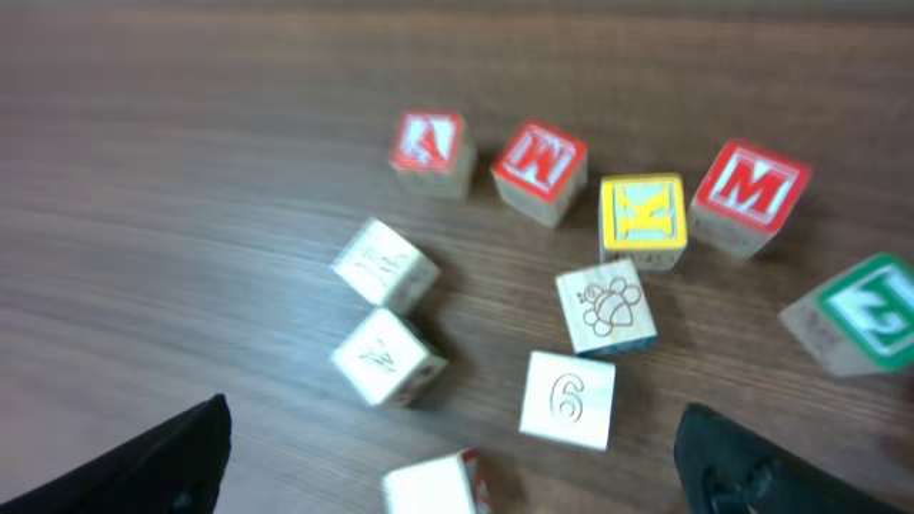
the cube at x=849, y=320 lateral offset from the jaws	right by 131 mm
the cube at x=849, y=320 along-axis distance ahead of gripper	59 mm
